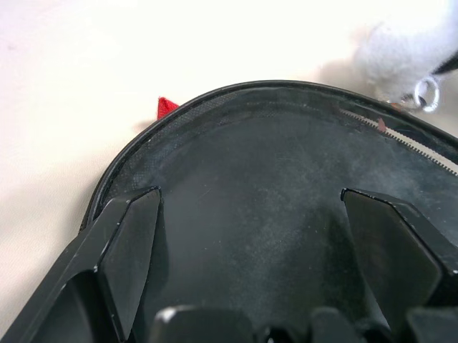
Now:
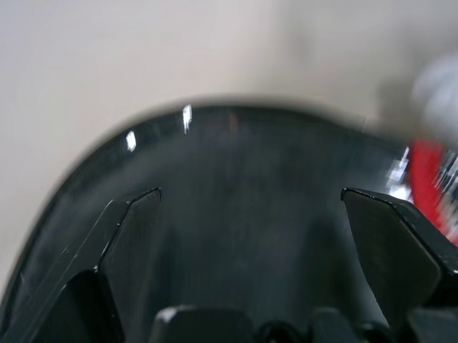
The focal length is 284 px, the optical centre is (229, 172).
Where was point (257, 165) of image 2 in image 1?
[324, 161]
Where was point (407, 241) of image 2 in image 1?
on the gripper
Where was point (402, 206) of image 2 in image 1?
on the gripper
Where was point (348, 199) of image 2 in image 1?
on the gripper
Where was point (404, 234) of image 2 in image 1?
on the gripper
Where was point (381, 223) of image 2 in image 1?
on the gripper
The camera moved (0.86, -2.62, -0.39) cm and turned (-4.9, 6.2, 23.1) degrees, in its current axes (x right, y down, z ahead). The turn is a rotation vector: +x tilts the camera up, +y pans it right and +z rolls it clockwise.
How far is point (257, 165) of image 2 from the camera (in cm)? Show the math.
Match in image 1: (324, 161)
Lens distortion: small
Without the rotation = (324, 161) rotated by (4.9, -6.2, -23.1) degrees = (276, 108)
Parallax in y = 108 - 165 = -57 px
Pixels from centre = 108 - 172 = -64 px
Depth = (focal length × move down - pixels from centre × move ahead) / parallax = (284 × (-2.62) - (-64) × (-0.39)) / (-57) = (-744.08 - 24.96) / (-57) = -769.04 / (-57) = 13.5 cm
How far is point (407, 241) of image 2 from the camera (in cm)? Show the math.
Match in image 1: it moves with the camera, so can't triangulate
Estimated depth ≈ 6.8 cm
